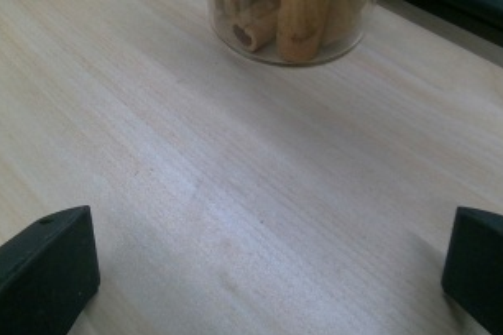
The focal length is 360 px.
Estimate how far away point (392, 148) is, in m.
0.116
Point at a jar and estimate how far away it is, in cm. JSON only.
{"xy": [283, 32], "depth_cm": 12.1}
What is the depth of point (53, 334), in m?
0.067
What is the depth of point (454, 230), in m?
0.080
